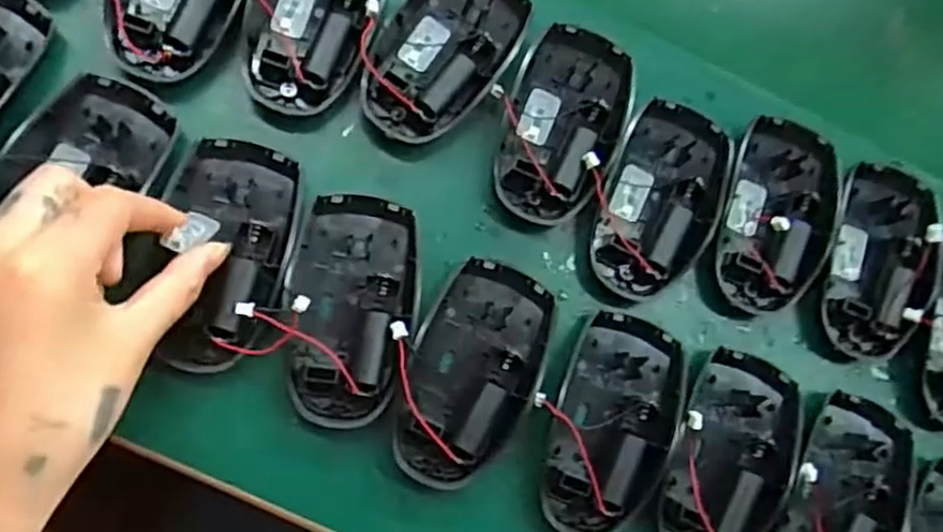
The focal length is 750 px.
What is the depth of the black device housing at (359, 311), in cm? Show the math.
Edge pixels: (350, 194), (350, 430)
Physical size ≈ 10.8 cm
Size in pixels = 430 - 194 = 236 px
Depth = focal length × physical size / size in pixels = 750 × 10.8 / 236 = 34.3 cm
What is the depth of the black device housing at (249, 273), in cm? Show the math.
Edge pixels: (235, 139), (218, 373)
Physical size ≈ 10.6 cm
Size in pixels = √((235 - 218)² + (373 - 139)²) = 235 px
Depth = focal length × physical size / size in pixels = 750 × 10.6 / 235 = 33.8 cm
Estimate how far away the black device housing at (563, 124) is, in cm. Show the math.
Edge pixels: (596, 33), (525, 221)
Physical size ≈ 10.0 cm
Size in pixels = √((596 - 525)² + (221 - 33)²) = 201 px
Depth = focal length × physical size / size in pixels = 750 × 10.0 / 201 = 37.3 cm
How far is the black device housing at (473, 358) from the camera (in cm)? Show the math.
Edge pixels: (527, 276), (411, 479)
Physical size ≈ 10.8 cm
Size in pixels = √((527 - 411)² + (479 - 276)²) = 234 px
Depth = focal length × physical size / size in pixels = 750 × 10.8 / 234 = 34.6 cm
